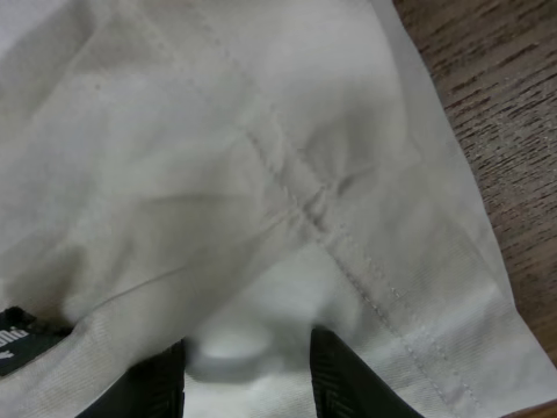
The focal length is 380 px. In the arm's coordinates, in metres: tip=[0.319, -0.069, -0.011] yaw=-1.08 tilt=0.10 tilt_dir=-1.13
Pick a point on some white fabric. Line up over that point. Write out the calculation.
White fabric: pixel (179, 168)
Where the gripper would land: (255, 343)
Offset right in the picture: about -0.016 m
Offset up in the picture: about 0.047 m
Picture right, in the arm's axes = (cos(yaw), sin(yaw)) = (cos(-1.08), sin(-1.08)) = (0.471, -0.882)
Picture up, in the arm's axes = (-sin(yaw), cos(yaw)) = (0.882, 0.471)
Move = offset right * picture right + offset up * picture up = -0.016 * (0.471, -0.882) + 0.047 * (0.882, 0.471) = (0.034, 0.036) m
Target = tip + move = (0.319, -0.069) + (0.034, 0.036) = (0.353, -0.033) m
Distance to move = sqrt(0.034^2 + 0.036^2) = 0.050 m
Lined up before the move (within 0.02 m)? 0.050 >= 0.02, so no
